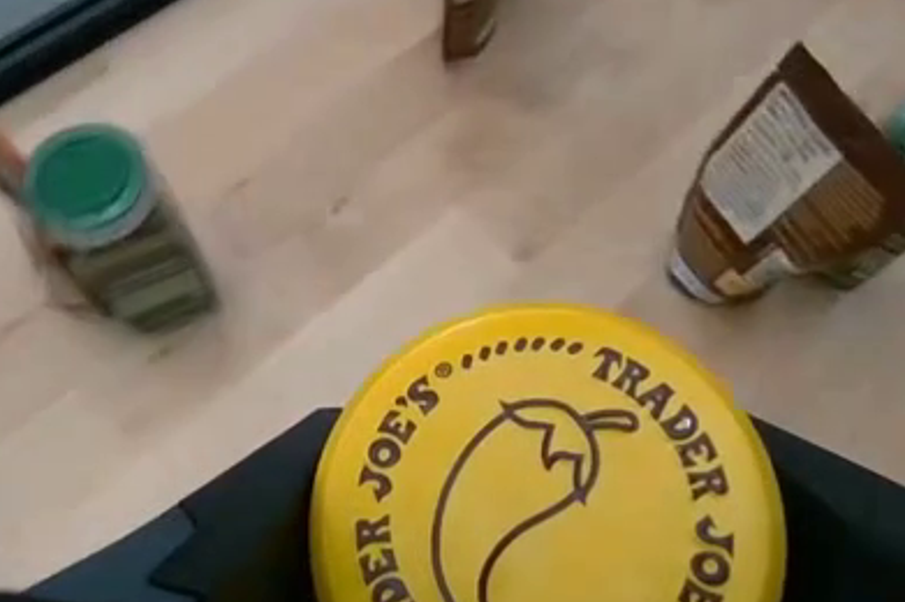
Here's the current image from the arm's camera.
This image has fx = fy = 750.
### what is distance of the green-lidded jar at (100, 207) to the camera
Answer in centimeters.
26.3 cm.

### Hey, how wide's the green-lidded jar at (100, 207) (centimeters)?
4.7 cm.

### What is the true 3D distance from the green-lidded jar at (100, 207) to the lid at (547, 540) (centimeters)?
23.8 cm.

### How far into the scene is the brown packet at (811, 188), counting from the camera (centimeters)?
30.0 cm.

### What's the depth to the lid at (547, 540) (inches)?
2.9 in.

